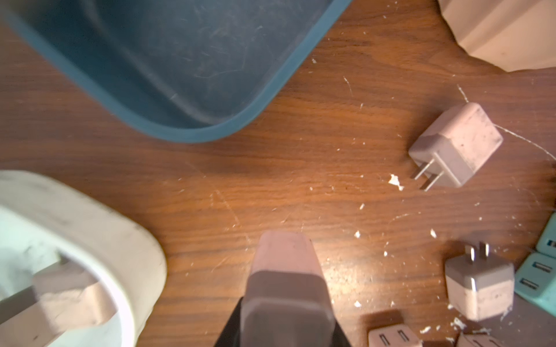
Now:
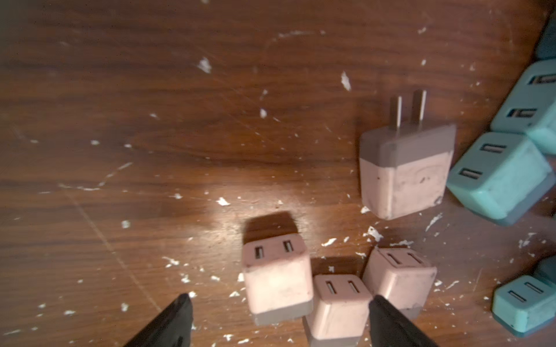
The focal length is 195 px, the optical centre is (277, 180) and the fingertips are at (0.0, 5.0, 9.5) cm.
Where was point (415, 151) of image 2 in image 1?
[489, 280]
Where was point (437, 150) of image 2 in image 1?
[503, 279]
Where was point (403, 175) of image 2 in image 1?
[483, 294]
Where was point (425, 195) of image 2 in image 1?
[500, 305]
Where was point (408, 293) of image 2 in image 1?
out of view
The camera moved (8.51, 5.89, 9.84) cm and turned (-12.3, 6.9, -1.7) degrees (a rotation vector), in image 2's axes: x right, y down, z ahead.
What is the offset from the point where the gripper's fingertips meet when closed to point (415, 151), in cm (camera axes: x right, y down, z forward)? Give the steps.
Same point in image 1: (489, 280)
Lens distortion: small, but non-square pixels can throw off triangulation
Depth ≈ 10.0 cm
Right of the camera = (x − centre x) × depth ÷ focal length = (415 − 277) × 10.0 ÷ 195 = 7.1 cm
Down from the camera = (y − centre y) × depth ÷ focal length = (151 − 180) × 10.0 ÷ 195 = -1.5 cm
Offset = (right, down, depth) − fingertips = (7.1, -1.5, 10.0) − (0.0, 5.0, 9.5) = (7.1, -6.5, 0.5) cm
If I closed now, would that point be between the fingertips? no
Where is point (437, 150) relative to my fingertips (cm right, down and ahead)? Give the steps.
Same point in image 1: (503, 279)
Lens distortion: small, but non-square pixels can throw off triangulation
Depth ≈ 10.2 cm
Right of the camera = (x − centre x) × depth ÷ focal length = (437 − 277) × 10.2 ÷ 195 = 8.4 cm
Down from the camera = (y − centre y) × depth ÷ focal length = (150 − 180) × 10.2 ÷ 195 = -1.6 cm
Offset = (right, down, depth) − fingertips = (8.4, -1.6, 10.2) − (0.0, 5.0, 9.5) = (8.4, -6.6, 0.7) cm
If I closed now, would that point be between the fingertips? no
